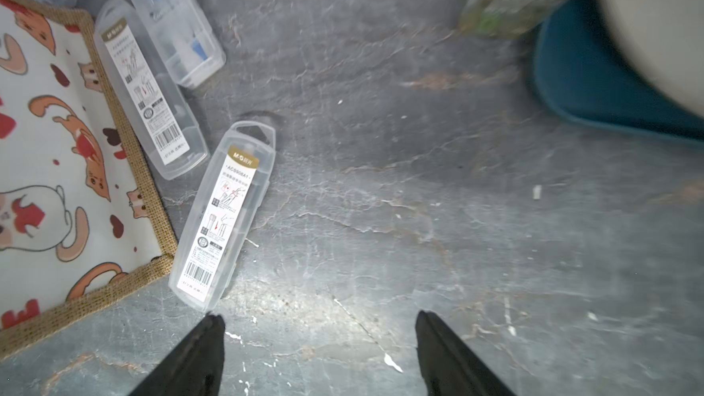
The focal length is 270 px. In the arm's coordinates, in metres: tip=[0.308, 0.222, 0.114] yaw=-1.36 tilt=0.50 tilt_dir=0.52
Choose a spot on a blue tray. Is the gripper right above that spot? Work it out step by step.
Blue tray: pixel (589, 87)
Spot straight below the gripper: (346, 249)
Gap right in the picture ≈ 0.151 m
Gap up in the picture ≈ 0.103 m
Picture right, in the arm's axes = (cos(yaw), sin(yaw)) = (cos(-1.36), sin(-1.36)) = (0.209, -0.978)
Picture up, in the arm's axes = (-sin(yaw), cos(yaw)) = (0.978, 0.209)
Move = gap right · picture right + gap up · picture up = 0.151 · (0.209, -0.978) + 0.103 · (0.978, 0.209) = (0.132, -0.126) m
Goal = tip + move = (0.308, 0.222) + (0.132, -0.126) = (0.440, 0.096) m
Length of the move = √(0.132² + (-0.126)²) = 0.182 m
Lined up (within 0.02 m)? 0.182 ≥ 0.02, so no
